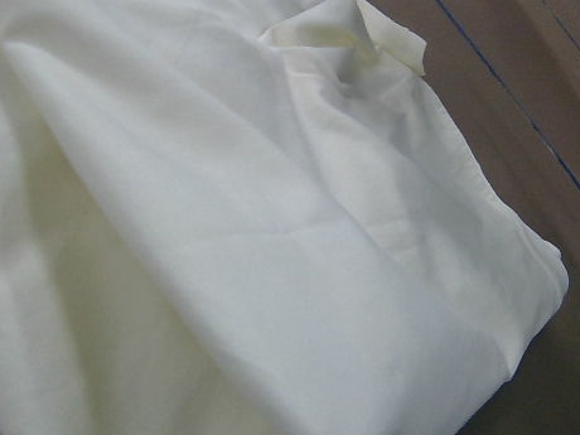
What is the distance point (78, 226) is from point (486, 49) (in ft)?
1.62

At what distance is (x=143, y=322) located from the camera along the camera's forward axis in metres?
0.19

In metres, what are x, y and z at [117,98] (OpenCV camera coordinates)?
(-0.062, -0.043, 0.213)

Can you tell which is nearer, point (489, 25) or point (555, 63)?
point (489, 25)

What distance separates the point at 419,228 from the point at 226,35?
0.14 meters

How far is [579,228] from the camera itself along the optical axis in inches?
20.06

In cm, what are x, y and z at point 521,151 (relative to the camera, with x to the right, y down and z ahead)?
(20.3, -5.7, 50.5)

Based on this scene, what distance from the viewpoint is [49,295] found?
0.588 ft

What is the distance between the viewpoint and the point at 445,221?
0.32 m

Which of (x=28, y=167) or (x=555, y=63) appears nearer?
(x=28, y=167)

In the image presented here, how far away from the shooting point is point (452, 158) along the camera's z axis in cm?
40.0

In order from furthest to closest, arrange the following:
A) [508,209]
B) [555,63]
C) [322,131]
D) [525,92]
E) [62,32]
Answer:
[555,63]
[525,92]
[508,209]
[322,131]
[62,32]

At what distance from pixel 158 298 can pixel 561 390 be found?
0.926ft

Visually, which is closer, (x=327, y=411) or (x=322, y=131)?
(x=327, y=411)

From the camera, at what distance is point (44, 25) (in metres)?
0.21

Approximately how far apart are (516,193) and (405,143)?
142 millimetres

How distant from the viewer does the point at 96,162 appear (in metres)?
0.19

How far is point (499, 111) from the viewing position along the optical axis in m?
0.52

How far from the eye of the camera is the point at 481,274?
0.33 m

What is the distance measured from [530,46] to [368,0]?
0.33 meters

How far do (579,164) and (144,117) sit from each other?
0.52m

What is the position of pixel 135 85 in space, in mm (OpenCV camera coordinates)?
(-57, -49, 216)

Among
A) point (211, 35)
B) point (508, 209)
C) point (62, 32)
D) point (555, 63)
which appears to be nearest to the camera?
point (62, 32)
